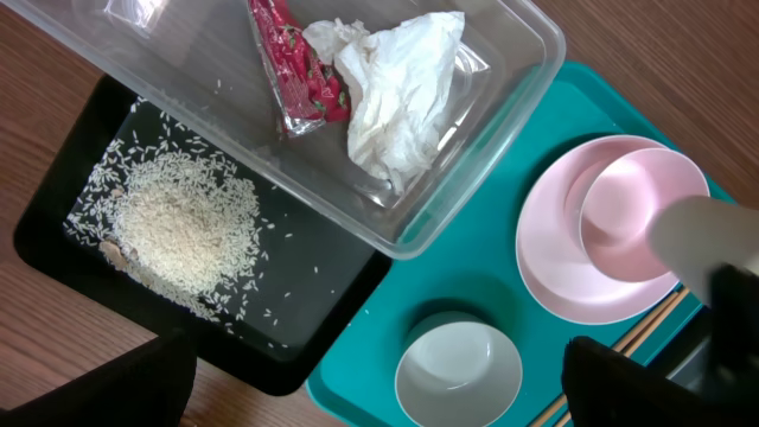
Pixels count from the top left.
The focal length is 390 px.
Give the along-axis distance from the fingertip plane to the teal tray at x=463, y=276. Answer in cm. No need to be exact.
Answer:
25 cm
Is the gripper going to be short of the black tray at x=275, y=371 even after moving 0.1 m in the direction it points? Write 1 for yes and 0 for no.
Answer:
1
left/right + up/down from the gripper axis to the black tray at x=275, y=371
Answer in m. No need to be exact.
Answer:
left 0.11 m and down 0.24 m
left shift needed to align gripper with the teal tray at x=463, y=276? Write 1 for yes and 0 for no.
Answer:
0
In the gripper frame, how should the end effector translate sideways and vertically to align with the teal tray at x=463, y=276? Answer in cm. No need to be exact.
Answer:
right 8 cm and down 15 cm
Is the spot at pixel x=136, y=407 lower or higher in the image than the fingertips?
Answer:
lower
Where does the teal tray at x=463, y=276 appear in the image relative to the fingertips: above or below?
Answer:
above
